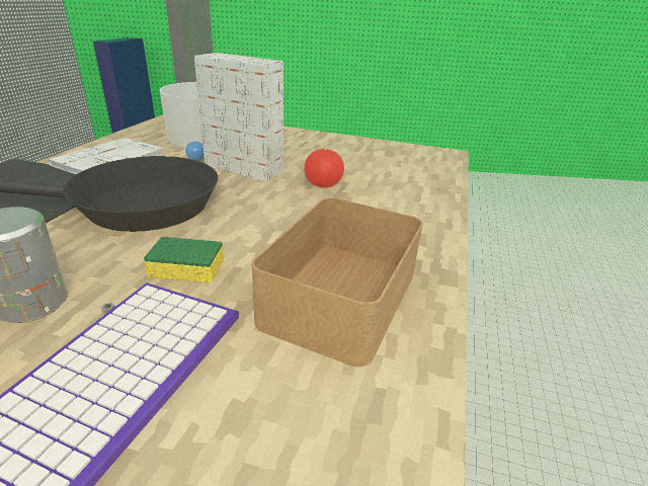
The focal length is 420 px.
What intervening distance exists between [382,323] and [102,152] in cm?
74.7

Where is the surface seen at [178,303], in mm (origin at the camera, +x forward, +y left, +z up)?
(483, 167, -69)

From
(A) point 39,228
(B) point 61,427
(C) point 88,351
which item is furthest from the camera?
(A) point 39,228

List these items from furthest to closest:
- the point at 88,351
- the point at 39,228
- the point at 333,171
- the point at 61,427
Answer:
1. the point at 333,171
2. the point at 39,228
3. the point at 88,351
4. the point at 61,427

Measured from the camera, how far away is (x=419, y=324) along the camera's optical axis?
49.6 cm

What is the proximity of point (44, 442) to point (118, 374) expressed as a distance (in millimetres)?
76

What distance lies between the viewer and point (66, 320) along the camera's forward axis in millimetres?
472

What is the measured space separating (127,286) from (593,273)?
2.361 metres

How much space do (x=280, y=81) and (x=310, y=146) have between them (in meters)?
0.268

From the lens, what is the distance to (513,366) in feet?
5.306

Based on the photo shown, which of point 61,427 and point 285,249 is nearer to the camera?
point 61,427

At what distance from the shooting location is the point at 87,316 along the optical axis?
480mm

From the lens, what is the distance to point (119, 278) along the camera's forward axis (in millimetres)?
543

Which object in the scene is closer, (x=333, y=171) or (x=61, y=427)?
(x=61, y=427)

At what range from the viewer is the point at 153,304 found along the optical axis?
1.567ft

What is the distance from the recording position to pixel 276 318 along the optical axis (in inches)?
17.73

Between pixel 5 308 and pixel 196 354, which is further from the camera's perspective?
pixel 5 308

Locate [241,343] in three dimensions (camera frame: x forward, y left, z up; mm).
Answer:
(455, 89, -109)

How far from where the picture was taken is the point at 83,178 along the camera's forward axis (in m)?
0.719

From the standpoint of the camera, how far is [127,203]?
0.720 m

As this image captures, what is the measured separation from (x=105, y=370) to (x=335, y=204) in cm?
34.4

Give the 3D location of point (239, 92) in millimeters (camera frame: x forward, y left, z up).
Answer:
(774, 156, 277)

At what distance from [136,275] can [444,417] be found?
410mm
